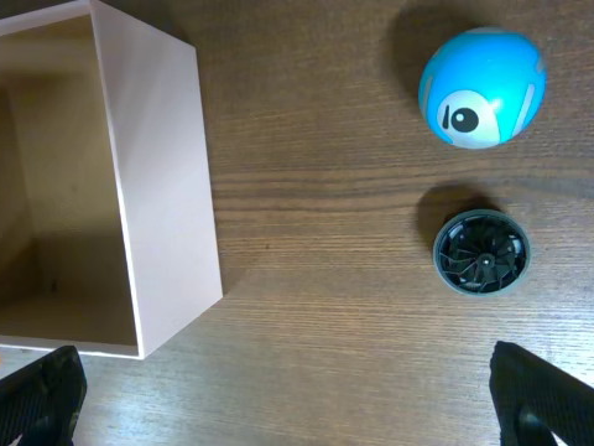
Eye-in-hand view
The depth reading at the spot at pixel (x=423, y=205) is 10 inches.
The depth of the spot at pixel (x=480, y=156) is 10 inches.
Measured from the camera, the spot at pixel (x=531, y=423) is 3 inches away.
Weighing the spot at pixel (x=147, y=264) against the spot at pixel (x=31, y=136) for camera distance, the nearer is the spot at pixel (x=147, y=264).
